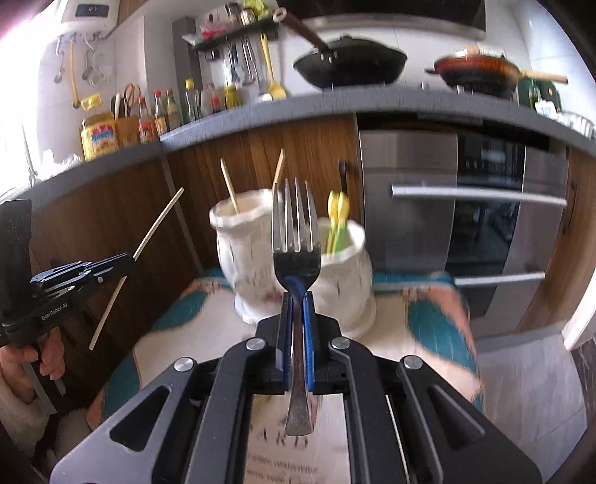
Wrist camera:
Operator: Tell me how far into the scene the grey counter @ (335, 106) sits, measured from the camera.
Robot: Roughly 34.3 centimeters from the viewpoint.
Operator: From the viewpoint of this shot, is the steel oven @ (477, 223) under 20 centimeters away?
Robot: no
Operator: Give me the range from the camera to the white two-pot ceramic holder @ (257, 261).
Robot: Close to 22.8 centimeters.
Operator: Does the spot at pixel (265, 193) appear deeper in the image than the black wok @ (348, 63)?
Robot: no
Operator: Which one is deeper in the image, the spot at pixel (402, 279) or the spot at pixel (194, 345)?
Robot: Looks like the spot at pixel (402, 279).
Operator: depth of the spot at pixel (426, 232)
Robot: Its depth is about 43.8 centimeters.
